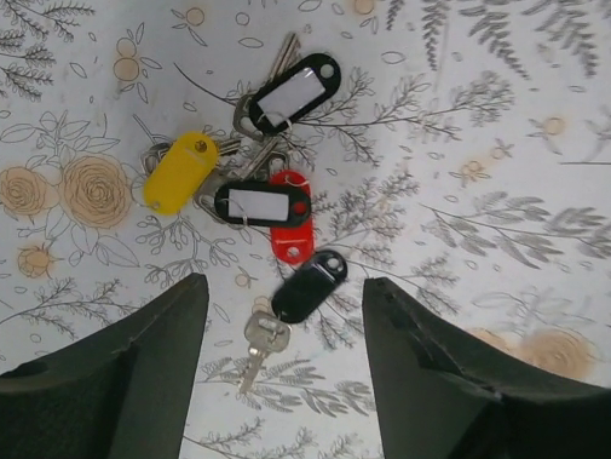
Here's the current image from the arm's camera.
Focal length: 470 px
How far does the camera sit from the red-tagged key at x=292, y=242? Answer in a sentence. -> In camera coordinates, the red-tagged key at x=292, y=242 has a depth of 24.2 centimeters.
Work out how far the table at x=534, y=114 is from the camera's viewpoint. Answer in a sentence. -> From the look of it, the table at x=534, y=114 is 22.3 centimeters from the camera.
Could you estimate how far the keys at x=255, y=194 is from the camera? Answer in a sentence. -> From the look of it, the keys at x=255, y=194 are 23.3 centimeters from the camera.
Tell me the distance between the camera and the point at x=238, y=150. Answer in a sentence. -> The point at x=238, y=150 appears at a camera distance of 23.3 centimeters.
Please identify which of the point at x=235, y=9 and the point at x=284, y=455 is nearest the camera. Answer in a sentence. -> In the depth comparison of the point at x=235, y=9 and the point at x=284, y=455, the closer one is the point at x=235, y=9.
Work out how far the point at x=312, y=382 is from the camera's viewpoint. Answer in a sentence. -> The distance between the lens and the point at x=312, y=382 is 26.7 centimeters.
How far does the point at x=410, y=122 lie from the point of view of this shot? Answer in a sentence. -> From the lens, the point at x=410, y=122 is about 22.6 centimeters away.
